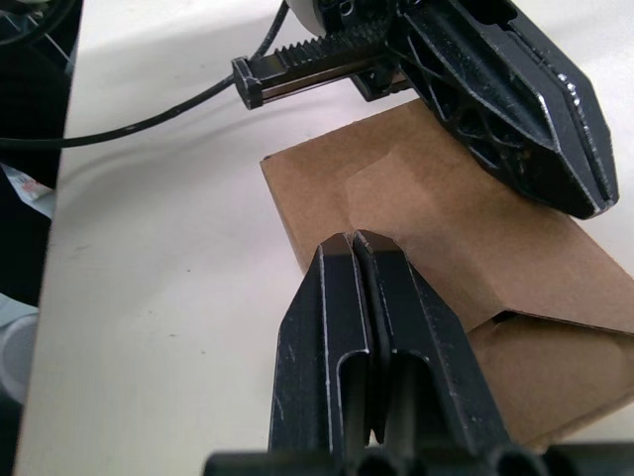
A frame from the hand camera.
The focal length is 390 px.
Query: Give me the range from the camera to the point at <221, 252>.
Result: 0.187 m
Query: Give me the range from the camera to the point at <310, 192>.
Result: 0.119 m
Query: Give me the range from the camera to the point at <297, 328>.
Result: 0.065 m
